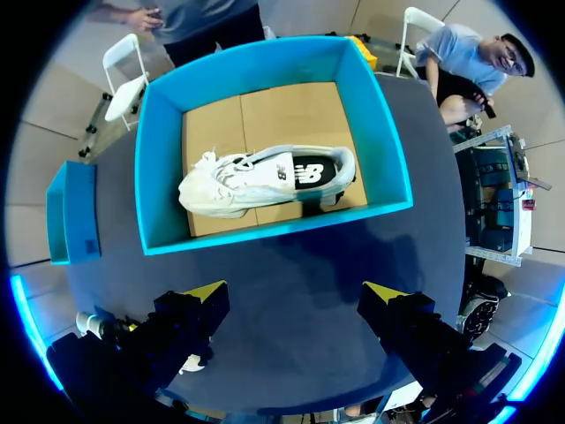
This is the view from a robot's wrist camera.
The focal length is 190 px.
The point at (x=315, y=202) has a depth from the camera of 0.333 m.
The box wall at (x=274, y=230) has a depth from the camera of 0.200 m.
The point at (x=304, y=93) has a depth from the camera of 0.330 m.
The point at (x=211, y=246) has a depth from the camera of 0.338 m.
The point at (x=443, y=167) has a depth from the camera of 0.346 m.
